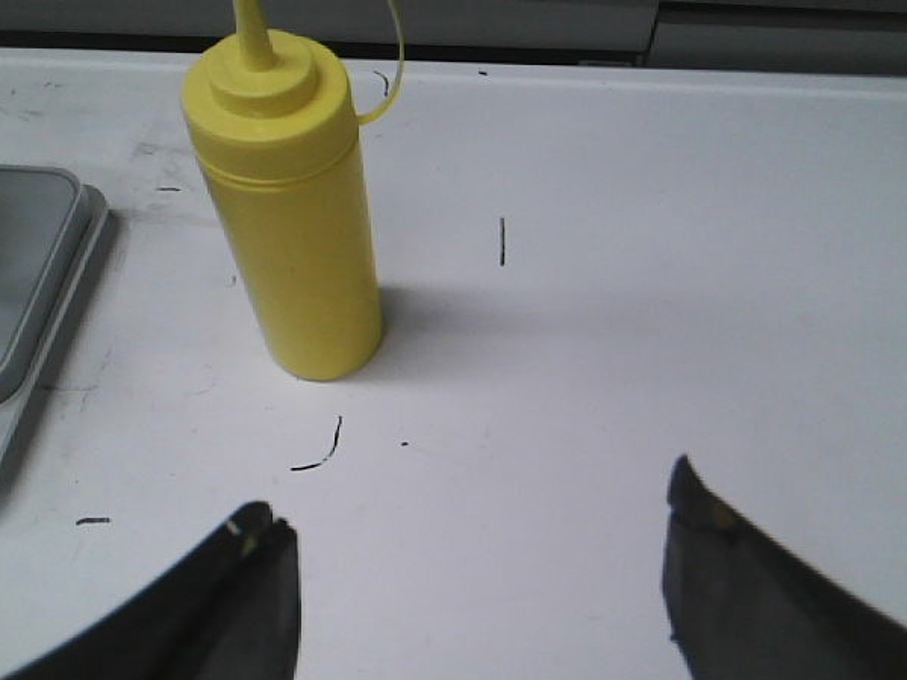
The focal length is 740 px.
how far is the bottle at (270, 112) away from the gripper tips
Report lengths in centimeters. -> 19.4 cm
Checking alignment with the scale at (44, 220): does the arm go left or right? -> Left
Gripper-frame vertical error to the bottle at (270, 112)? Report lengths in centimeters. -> 5.5 cm up
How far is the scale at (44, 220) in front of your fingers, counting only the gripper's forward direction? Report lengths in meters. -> 0.299 m
